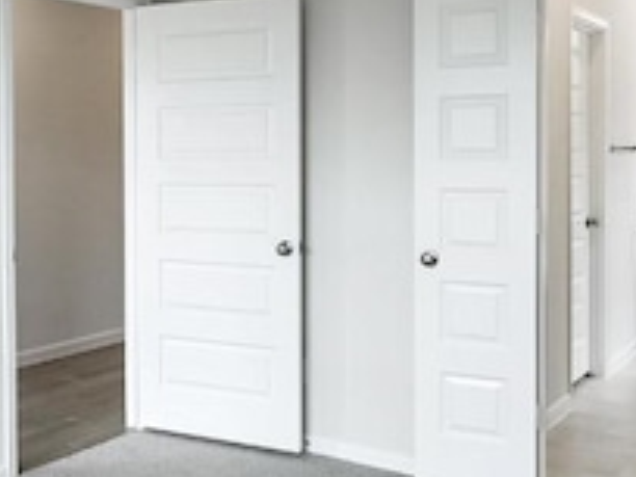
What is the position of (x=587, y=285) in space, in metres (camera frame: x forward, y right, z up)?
(6.10, 1.50, -0.27)

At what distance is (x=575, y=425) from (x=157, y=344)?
208 cm

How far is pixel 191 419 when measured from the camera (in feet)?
15.5

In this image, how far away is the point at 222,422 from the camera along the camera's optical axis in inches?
183

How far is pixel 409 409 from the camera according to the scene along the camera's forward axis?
4.32 m

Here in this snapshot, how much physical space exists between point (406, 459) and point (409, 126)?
4.54 feet

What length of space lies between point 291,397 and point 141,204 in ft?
3.76

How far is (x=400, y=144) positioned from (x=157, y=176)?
116cm

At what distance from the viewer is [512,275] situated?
393 centimetres

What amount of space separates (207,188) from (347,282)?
0.77 meters

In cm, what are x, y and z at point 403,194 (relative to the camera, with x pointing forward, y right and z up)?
(431, 33, 18)

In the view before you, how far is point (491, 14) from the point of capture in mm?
3920

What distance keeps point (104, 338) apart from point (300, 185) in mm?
3149

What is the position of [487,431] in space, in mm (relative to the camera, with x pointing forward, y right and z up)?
(3995, 628, -741)

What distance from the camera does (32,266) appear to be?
6.47 metres

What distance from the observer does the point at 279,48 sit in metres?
4.44

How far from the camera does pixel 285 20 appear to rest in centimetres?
442

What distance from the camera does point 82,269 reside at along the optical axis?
22.7ft
